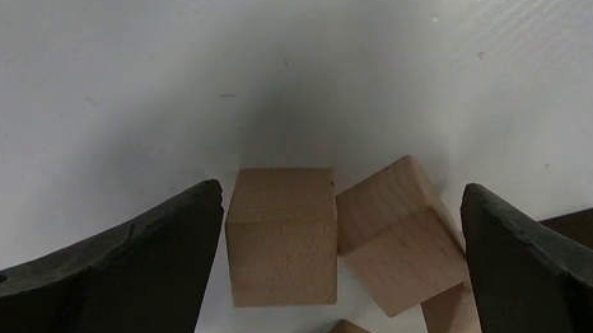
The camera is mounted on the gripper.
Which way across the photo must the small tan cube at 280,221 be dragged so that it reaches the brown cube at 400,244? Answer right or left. right
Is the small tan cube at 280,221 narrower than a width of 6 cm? yes
